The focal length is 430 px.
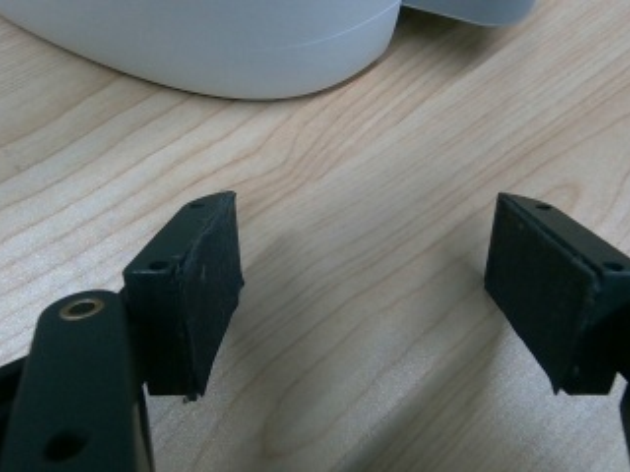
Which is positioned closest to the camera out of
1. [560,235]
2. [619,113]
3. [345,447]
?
[560,235]

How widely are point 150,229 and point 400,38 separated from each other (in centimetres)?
10.1

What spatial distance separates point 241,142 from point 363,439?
0.084m

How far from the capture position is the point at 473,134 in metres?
0.124

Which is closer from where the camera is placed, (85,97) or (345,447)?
(345,447)

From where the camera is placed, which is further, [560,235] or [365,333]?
[365,333]

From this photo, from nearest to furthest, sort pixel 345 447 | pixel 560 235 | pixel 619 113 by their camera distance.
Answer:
pixel 560 235 → pixel 345 447 → pixel 619 113

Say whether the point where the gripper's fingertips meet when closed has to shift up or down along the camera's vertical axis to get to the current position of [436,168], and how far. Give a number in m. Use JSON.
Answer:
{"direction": "up", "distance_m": 0.021}

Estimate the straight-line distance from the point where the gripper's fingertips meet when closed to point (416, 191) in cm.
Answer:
1.9

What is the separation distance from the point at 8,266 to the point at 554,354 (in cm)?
12.4

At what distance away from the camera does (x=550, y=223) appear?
7.1cm

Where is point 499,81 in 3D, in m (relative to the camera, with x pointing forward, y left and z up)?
(0.132, -0.059, 0.049)

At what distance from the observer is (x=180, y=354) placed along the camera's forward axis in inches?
2.76

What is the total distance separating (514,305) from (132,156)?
0.106 meters

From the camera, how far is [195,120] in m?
0.129

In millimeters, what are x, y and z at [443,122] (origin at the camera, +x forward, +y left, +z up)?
(126, -39, 34)

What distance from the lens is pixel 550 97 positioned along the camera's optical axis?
0.129 meters

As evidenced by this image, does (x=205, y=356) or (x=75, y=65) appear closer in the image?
(x=205, y=356)

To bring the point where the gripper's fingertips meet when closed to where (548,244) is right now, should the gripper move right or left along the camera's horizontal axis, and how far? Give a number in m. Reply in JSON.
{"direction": "right", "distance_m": 0.023}

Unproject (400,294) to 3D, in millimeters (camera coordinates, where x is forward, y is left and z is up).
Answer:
(103, -21, -14)

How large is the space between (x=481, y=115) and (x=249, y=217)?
2.99 inches

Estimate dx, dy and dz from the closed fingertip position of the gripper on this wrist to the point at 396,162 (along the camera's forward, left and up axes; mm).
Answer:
(9, -8, 23)

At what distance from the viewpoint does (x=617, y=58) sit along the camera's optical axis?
13.6cm

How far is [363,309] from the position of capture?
0.102m

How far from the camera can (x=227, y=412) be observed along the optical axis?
93 mm

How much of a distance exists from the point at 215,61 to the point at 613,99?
0.396 ft

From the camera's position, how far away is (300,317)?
0.102m
